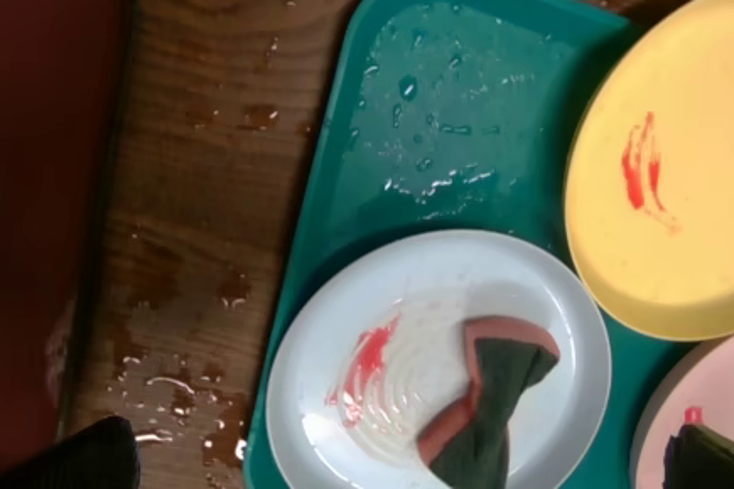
Fingertips to the light blue plate @ x=367, y=454: how far?
[A] 15.0 cm
[B] 9.8 cm
[C] 23.1 cm
C
